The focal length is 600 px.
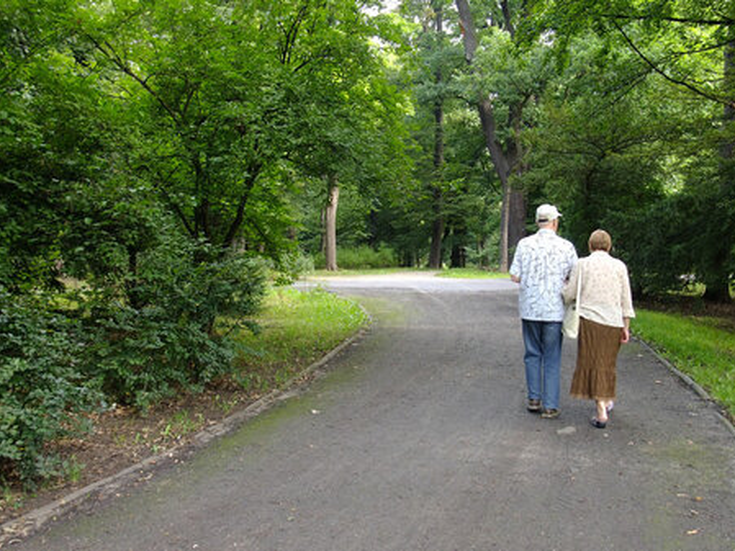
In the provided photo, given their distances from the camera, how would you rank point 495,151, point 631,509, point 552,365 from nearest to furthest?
point 631,509
point 552,365
point 495,151

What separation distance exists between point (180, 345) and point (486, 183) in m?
29.6

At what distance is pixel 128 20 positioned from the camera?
8232 mm

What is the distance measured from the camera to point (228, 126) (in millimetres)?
7835

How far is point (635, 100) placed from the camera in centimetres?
1384

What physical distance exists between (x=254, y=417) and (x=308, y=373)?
1.94m

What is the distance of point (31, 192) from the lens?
651cm

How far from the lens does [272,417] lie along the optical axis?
6.04m

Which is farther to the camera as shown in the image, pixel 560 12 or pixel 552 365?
pixel 560 12

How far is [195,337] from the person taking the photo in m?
6.29

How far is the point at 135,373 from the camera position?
616 cm

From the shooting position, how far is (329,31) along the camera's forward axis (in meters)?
8.97

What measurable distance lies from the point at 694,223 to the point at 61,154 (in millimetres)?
13154

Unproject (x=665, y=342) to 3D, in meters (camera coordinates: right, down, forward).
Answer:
(4.97, 1.12, 9.63)

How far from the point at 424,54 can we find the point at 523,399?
24639mm

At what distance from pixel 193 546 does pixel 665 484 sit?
316 centimetres

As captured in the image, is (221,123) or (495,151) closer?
(221,123)

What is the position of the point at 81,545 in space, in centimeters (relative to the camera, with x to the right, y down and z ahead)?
(-166, 157, 362)

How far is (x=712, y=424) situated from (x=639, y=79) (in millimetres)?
7545

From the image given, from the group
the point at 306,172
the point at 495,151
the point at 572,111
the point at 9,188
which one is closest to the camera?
the point at 9,188

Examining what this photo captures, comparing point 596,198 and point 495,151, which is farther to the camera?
point 495,151

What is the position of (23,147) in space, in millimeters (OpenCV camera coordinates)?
(-3569, -1332, 6514)

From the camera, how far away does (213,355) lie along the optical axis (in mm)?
6484
